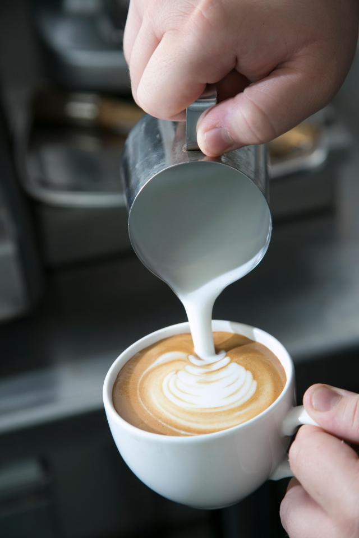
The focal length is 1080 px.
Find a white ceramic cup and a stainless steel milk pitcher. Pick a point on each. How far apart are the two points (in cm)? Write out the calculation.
White ceramic cup: pixel (216, 451), depth ≈ 53.1 cm
Stainless steel milk pitcher: pixel (193, 201), depth ≈ 57.3 cm
Gap across the image ≈ 12.6 cm
Depth gap = 57.3 - 53.1 = 4.2 cm
Total distance = sqrt(gap across the image^2 + depth gap^2) = sqrt(12.6^2 + 4.2^2) = 13.3 cm
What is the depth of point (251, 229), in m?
0.574
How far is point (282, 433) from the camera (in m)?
0.556
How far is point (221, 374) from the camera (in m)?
0.590
